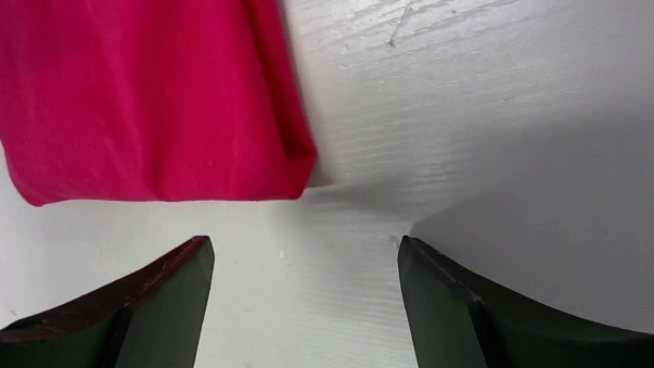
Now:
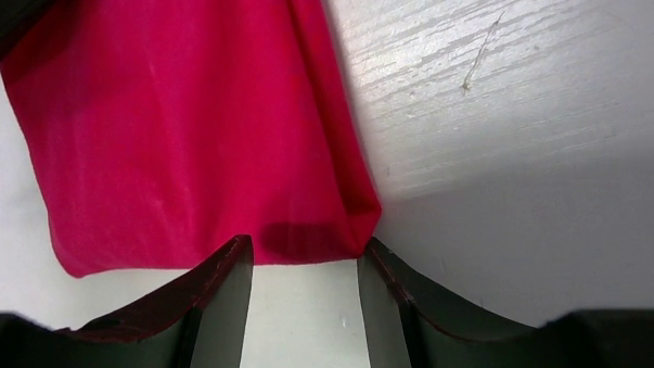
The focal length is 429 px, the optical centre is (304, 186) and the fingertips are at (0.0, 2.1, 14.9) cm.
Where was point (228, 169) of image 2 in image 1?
[174, 108]
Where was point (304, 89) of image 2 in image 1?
[245, 35]
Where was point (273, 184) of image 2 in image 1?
[216, 125]
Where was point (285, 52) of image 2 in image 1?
out of view
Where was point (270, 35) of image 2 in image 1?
out of view
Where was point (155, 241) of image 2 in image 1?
[107, 175]
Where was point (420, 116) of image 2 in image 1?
[351, 68]
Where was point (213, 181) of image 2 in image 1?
[160, 119]
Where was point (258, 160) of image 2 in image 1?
[202, 101]
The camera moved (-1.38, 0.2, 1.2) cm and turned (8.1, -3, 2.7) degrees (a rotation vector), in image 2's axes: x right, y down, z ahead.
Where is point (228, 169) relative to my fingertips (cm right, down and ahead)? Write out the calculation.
Same point in image 1: (174, 108)
Lens distortion: small
Corrected for the turn = (174, 108) rotated by (-8.1, 3, -2.7) degrees = (198, 176)
Disparity in x = 198 - 228 = -30 px
Pixels from centre = 198 - 304 = -106 px
Depth = (focal length * move right - pixels from centre * move ahead) / disparity = (429 * (-1.38) - (-106) * 1.2) / (-30) = (-592.02 - (-127.2)) / (-30) = -464.82 / (-30) = 15.5 cm
Right of the camera = (x - centre x) * depth / focal length = (228 - 304) * 15.5 / 429 = -2.7 cm
Down from the camera = (y - centre y) * depth / focal length = (169 - 186) * 15.5 / 429 = -0.6 cm
From the fingertips = (right, down, depth) - fingertips = (-2.7, -0.6, 15.5) - (0.0, 2.1, 14.9) = (-2.7, -2.7, 0.6) cm
Between the fingers? no
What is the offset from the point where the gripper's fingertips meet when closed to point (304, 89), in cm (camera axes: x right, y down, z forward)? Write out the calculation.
Same point in image 1: (245, 35)
Lens distortion: small
Corrected for the turn = (245, 35) rotated by (-8.1, 3, -2.7) degrees = (264, 103)
Disparity in x = 264 - 304 = -40 px
Pixels from centre = 264 - 304 = -40 px
Depth = (focal length * move right - pixels from centre * move ahead) / disparity = (429 * (-1.38) - (-40) * 1.2) / (-40) = (-592.02 - (-48)) / (-40) = -544.02 / (-40) = 13.6 cm
Right of the camera = (x - centre x) * depth / focal length = (304 - 304) * 13.6 / 429 = 0.0 cm
Down from the camera = (y - centre y) * depth / focal length = (89 - 186) * 13.6 / 429 = -3.1 cm
From the fingertips = (right, down, depth) - fingertips = (0.0, -3.1, 13.6) - (0.0, 2.1, 14.9) = (0.0, -5.2, -1.3) cm
Between the fingers? no
